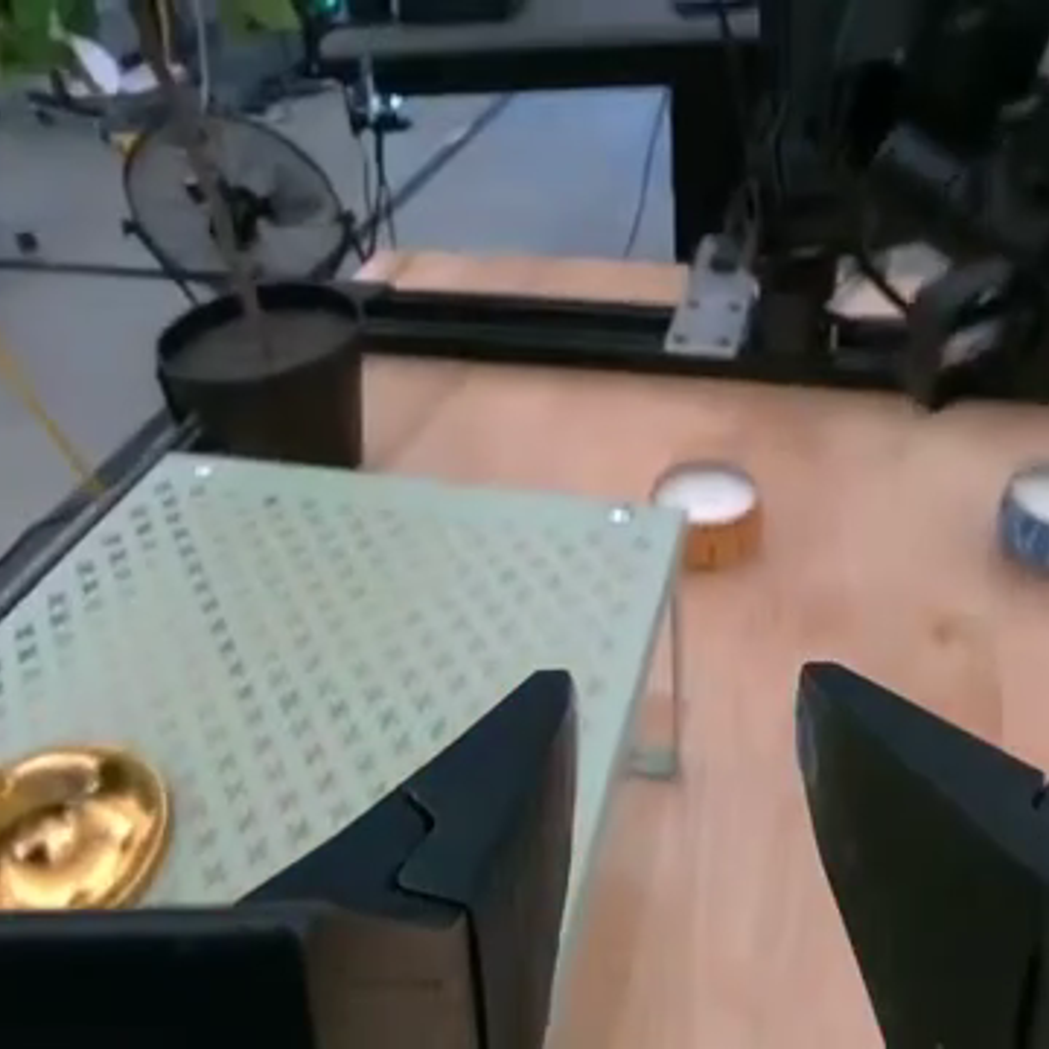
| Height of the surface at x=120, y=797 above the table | 6 in. |
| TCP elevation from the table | 10 in. |
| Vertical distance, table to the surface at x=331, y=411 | 2 in. |
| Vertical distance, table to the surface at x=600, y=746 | 5 in. |
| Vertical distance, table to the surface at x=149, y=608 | 5 in. |
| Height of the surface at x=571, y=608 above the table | 5 in. |
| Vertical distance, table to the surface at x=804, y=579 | 0 in. |
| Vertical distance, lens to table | 14 in. |
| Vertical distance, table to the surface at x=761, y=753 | 0 in. |
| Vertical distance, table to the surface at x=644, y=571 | 5 in. |
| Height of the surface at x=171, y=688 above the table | 5 in. |
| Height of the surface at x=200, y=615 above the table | 5 in. |
